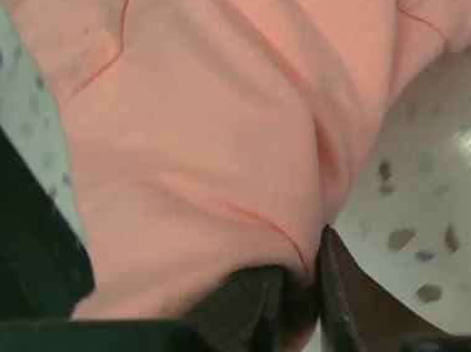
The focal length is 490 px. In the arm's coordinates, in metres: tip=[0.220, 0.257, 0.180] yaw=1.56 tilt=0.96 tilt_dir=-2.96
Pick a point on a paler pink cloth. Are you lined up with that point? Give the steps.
Paler pink cloth: pixel (225, 28)
Going straight down, the gripper lands at: (380, 222)
Error right in the picture ≈ -0.020 m
Error up in the picture ≈ 0.062 m
Picture right, in the arm's axes = (cos(yaw), sin(yaw)) = (cos(1.56), sin(1.56)) = (0.011, 1.000)
Picture up, in the arm's axes = (-sin(yaw), cos(yaw)) = (-1.000, 0.011)
Move = error right × picture right + error up × picture up = -0.020 × (0.011, 1.000) + 0.062 × (-1.000, 0.011) = (-0.062, -0.019) m
Goal = tip + move = (0.220, 0.257) + (-0.062, -0.019) = (0.158, 0.238) m
Length of the move = √((-0.062)² + (-0.019)²) = 0.065 m
Lined up (within 0.02 m)? 0.065 ≥ 0.02, so no
